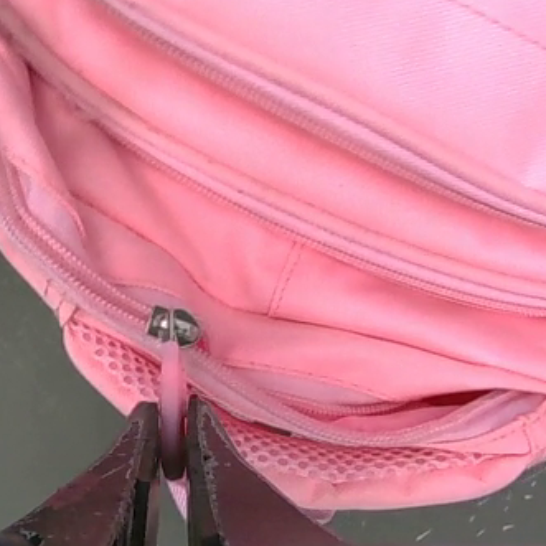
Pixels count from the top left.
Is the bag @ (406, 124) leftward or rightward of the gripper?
right
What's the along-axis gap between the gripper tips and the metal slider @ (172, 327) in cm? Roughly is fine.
2
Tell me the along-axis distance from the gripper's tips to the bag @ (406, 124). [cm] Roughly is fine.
6
